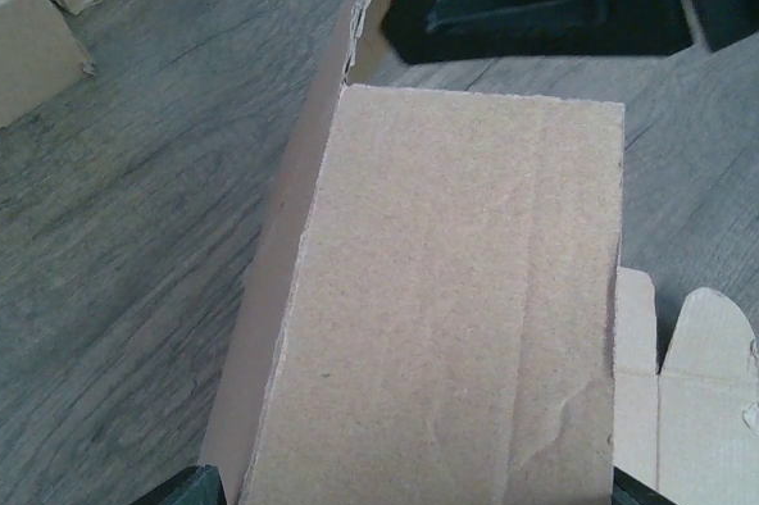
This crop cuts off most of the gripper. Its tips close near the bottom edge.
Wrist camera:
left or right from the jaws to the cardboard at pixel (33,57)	left
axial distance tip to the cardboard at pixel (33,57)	0.231m
